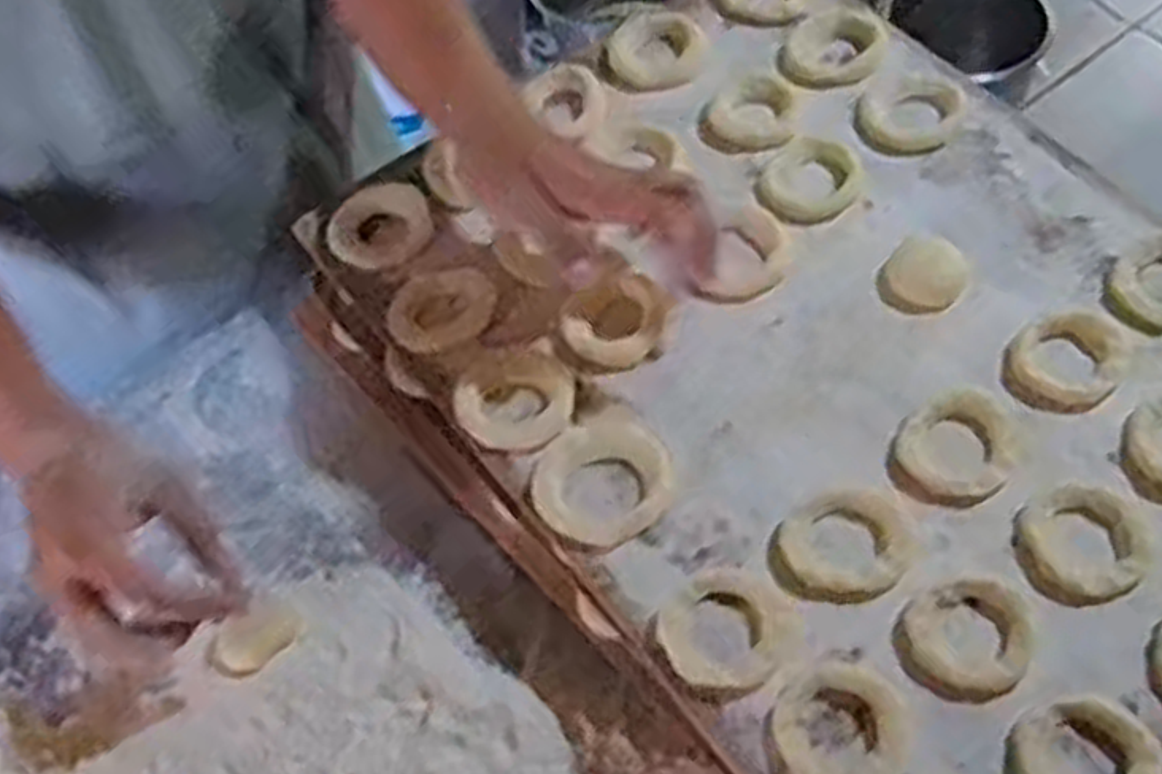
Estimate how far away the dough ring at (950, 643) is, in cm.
55.5
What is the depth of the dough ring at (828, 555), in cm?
58.6
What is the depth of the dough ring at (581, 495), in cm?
61.4
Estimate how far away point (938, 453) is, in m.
0.606
